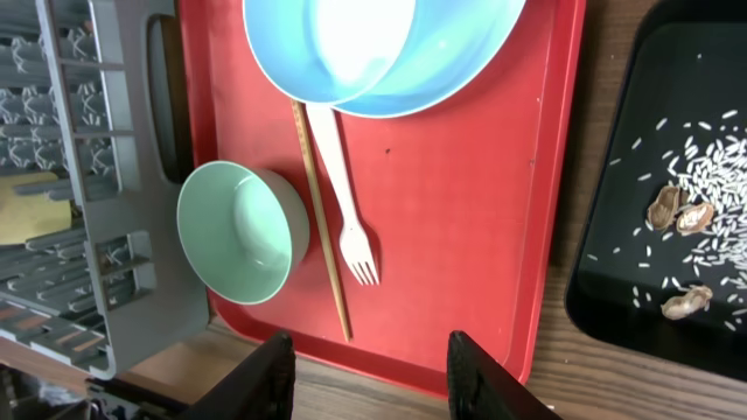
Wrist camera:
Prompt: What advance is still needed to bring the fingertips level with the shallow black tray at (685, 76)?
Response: 14.4 cm.

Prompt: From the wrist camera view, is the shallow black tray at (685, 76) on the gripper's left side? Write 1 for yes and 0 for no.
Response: 0

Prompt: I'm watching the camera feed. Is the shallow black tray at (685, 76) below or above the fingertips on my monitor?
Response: Above.

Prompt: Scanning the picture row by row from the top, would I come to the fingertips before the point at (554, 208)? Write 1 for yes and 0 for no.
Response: 0.

